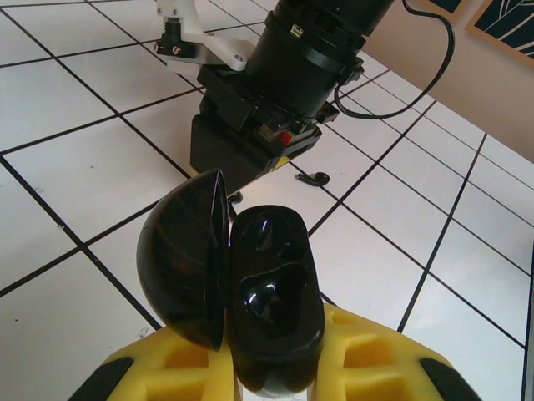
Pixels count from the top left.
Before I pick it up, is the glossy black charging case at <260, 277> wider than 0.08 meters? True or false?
false
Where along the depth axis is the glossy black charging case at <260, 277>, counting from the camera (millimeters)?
74 millimeters
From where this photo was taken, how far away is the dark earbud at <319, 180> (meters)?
0.325 meters
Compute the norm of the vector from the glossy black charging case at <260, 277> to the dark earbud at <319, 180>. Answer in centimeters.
26.0 centimeters
